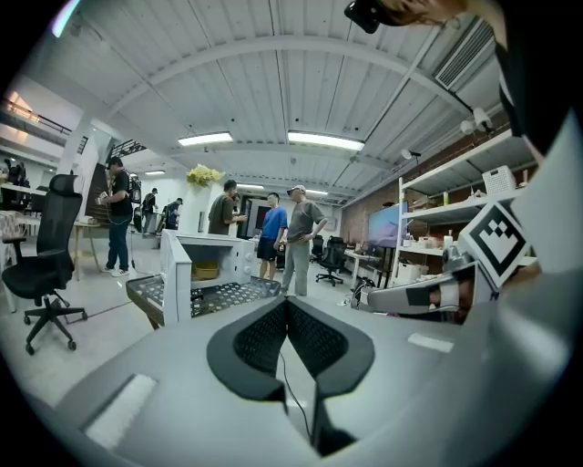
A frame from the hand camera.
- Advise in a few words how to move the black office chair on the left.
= Roll it gently on its casters.
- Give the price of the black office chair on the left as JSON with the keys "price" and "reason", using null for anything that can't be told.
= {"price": null, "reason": "The photo doesn't show what the chair cost."}
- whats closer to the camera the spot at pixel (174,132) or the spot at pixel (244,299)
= spot at pixel (244,299)
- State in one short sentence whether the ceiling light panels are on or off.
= The ceiling light panels are on.
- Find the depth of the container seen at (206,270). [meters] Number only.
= 0.58
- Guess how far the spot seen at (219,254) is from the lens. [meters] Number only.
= 0.74
